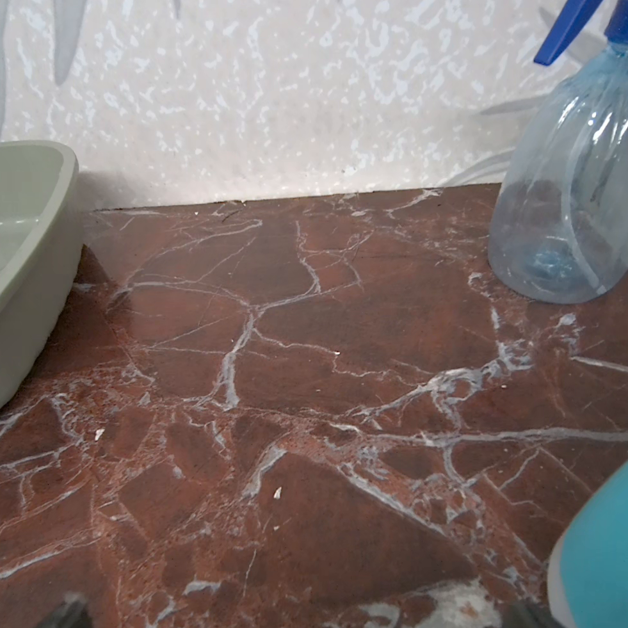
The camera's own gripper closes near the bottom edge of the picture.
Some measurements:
TCP aim correction toward the blue trigger @ (574, 24) - 12.0 centimeters right, then 13.1 centimeters up
remaining end effector advance to the blue trigger @ (574, 24) - 17.0 centimeters
